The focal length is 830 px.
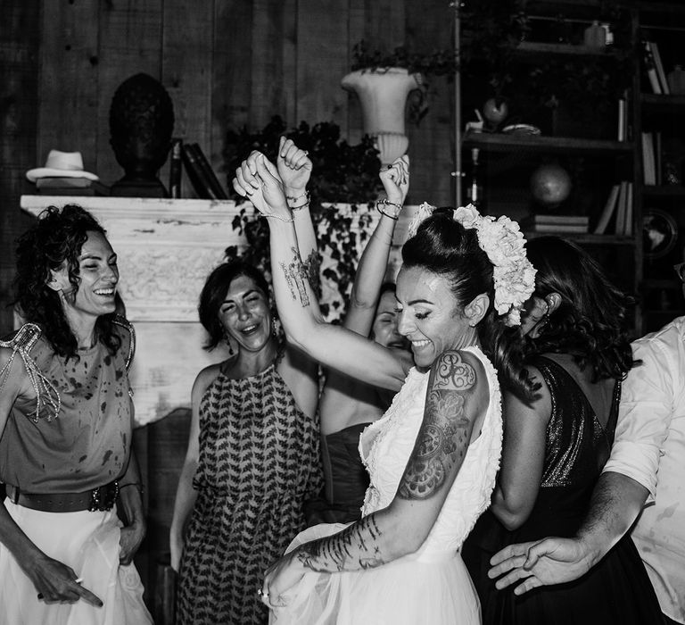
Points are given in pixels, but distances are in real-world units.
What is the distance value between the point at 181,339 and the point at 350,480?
4.39 feet

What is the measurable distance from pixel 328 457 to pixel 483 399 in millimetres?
1004

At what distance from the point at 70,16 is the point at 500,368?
2838 mm

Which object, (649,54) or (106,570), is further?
(649,54)

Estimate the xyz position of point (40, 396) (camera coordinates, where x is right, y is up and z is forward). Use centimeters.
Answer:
(-77, -21, 210)

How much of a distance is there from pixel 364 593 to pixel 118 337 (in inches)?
47.8

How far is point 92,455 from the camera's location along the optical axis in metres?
2.17

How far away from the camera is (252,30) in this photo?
3.71m

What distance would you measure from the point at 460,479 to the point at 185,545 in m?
1.27

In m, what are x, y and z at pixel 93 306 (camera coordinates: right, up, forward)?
(-0.67, 0.02, 2.23)

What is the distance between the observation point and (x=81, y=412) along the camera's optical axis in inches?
85.6

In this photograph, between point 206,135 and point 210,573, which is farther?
point 206,135

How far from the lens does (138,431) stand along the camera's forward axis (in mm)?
3549

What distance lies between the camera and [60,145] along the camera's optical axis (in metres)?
3.55

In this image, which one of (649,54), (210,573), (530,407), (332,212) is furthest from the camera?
(649,54)

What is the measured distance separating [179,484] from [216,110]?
1.81 m

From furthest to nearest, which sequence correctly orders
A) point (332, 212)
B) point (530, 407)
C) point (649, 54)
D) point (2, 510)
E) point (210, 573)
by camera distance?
point (649, 54)
point (332, 212)
point (210, 573)
point (2, 510)
point (530, 407)

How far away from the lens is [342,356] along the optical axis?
1737 millimetres

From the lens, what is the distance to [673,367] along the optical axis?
69.3 inches

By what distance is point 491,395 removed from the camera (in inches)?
57.4

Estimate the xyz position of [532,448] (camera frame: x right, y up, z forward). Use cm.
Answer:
(37, -26, 159)

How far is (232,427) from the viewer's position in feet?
8.02

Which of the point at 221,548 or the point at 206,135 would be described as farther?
the point at 206,135
